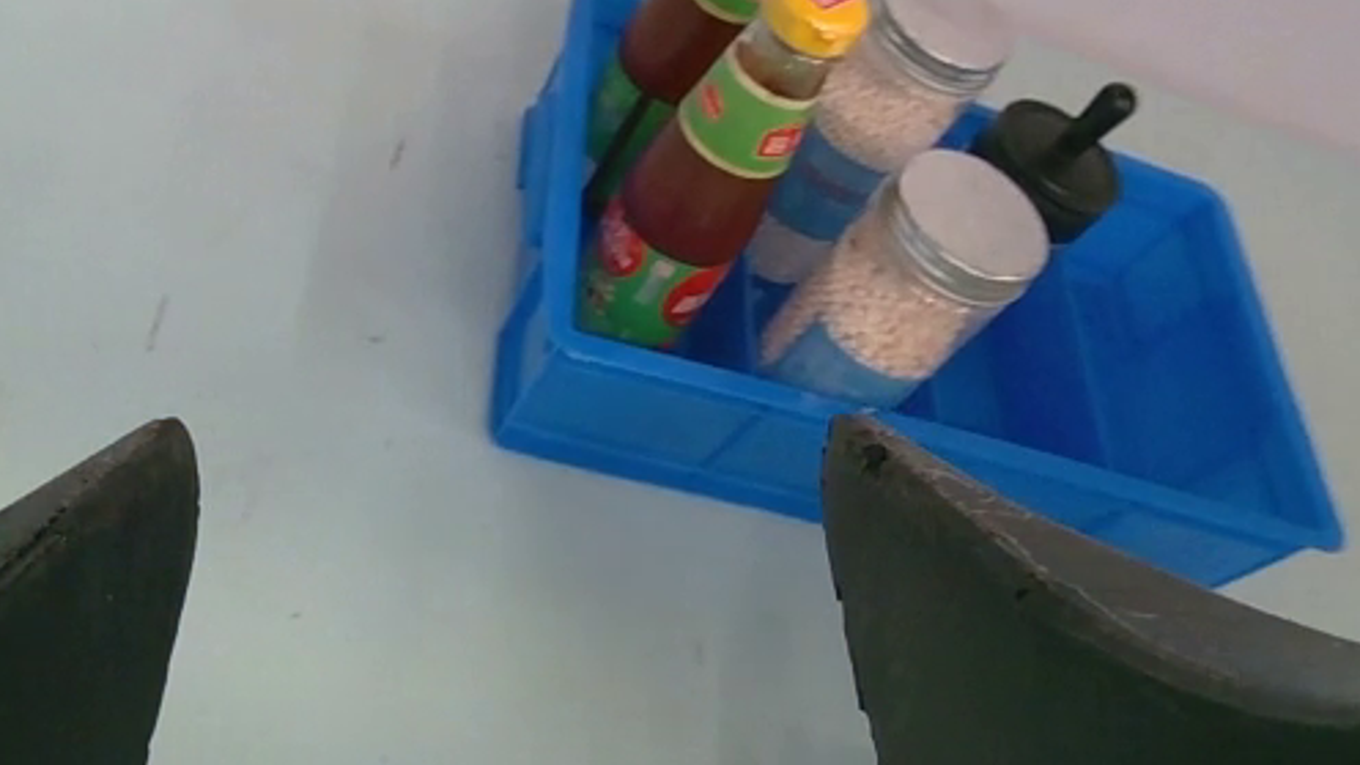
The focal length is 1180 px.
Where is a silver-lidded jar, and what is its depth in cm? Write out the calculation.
Position in the image: (939, 256)
Edges: (822, 392), (1005, 177)
Size in the image = √((1005 − 822)² + (392 − 177)²) = 282 px
Real size ≈ 9.8 cm
Distance = focal length × real size ÷ size in the image = 1180 × 9.8 ÷ 282 = 41.0 cm
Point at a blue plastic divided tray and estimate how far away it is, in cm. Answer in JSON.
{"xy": [1188, 448], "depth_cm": 55.0}
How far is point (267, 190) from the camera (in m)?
0.497
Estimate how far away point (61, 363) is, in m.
0.425
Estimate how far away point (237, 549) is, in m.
0.409
